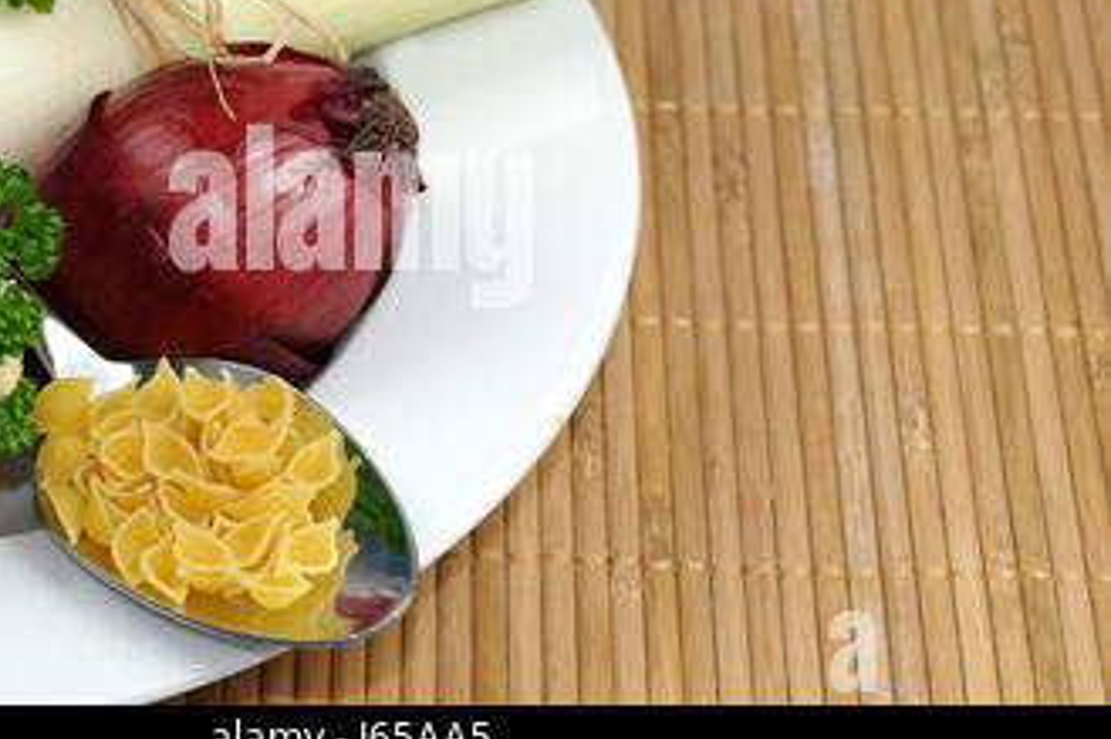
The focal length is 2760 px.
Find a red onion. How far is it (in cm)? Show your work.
Position in the image: (231, 210)
Edges: (42, 285), (417, 140)
Apparent span = √((417 − 42)² + (285 − 140)²) = 402 px
Physical span ≈ 6.5 cm
Distance from the camera = focal length × physical span ÷ apparent span = 2760 × 6.5 ÷ 402 = 44.6 cm
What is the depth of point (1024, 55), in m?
0.548
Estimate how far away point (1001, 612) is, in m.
0.470
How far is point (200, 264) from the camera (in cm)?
44.2
